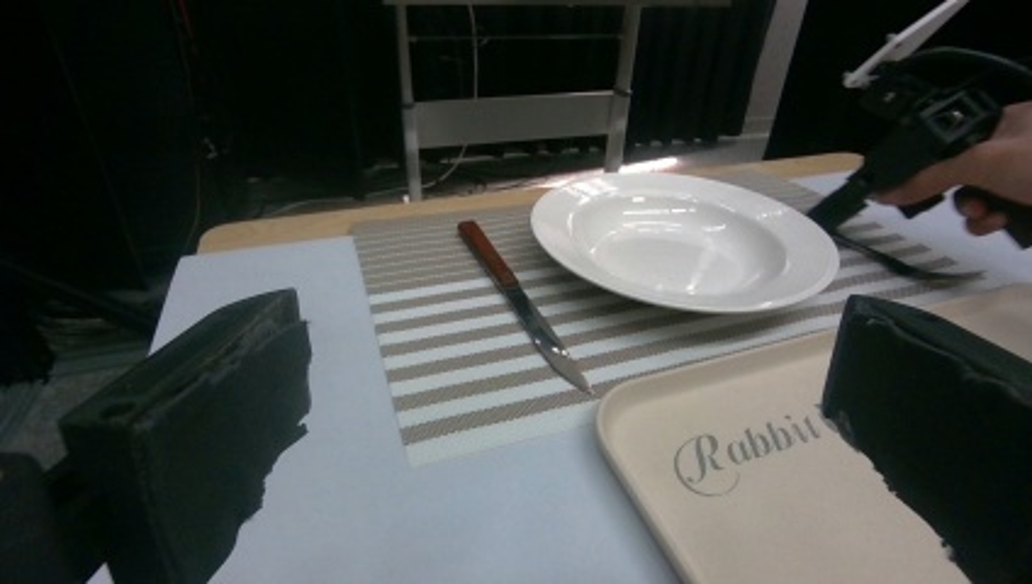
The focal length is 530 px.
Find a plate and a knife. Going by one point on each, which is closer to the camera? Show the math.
Plate: pixel (690, 244), depth ≈ 42.2 cm
Knife: pixel (553, 351), depth ≈ 31.5 cm
Compare the depths: 31.5 < 42.2
Closer to the camera: knife
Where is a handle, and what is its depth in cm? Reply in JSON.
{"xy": [478, 244], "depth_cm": 40.8}
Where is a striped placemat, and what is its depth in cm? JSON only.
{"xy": [483, 395], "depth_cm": 28.5}
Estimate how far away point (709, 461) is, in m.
0.249
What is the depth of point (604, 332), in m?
0.333
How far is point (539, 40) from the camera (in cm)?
205.5
